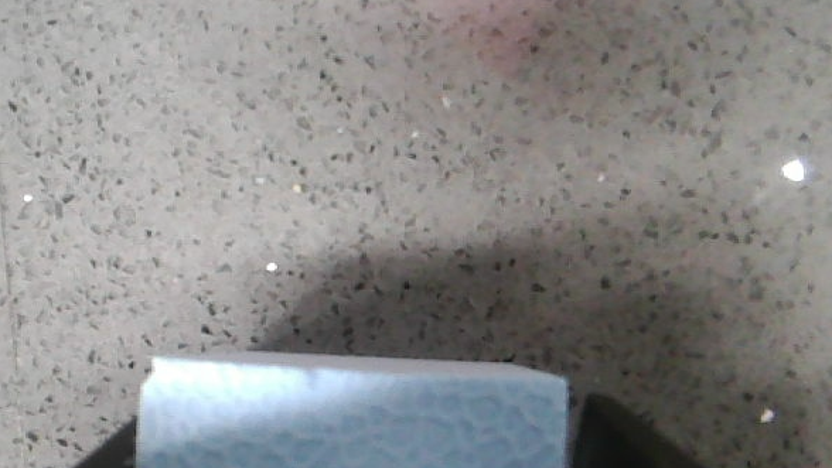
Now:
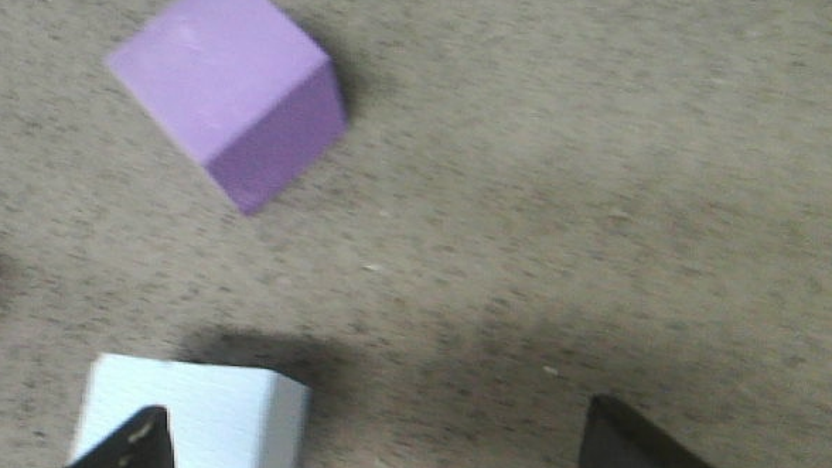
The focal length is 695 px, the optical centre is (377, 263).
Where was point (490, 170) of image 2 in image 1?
out of view
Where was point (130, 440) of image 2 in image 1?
on the gripper
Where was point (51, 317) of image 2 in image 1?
out of view
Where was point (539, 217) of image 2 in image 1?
out of view
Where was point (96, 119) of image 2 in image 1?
out of view
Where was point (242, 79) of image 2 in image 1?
out of view
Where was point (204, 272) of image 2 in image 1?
out of view
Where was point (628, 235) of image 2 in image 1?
out of view
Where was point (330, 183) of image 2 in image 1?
out of view
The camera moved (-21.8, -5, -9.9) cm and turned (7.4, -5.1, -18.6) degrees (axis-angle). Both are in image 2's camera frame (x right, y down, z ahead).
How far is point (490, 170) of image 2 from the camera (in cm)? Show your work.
In image 1: out of view, so can't triangulate
Depth ≈ 30.0 cm
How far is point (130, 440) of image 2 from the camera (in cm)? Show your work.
In image 1: it moves with the camera, so can't triangulate
Depth ≈ 9.9 cm
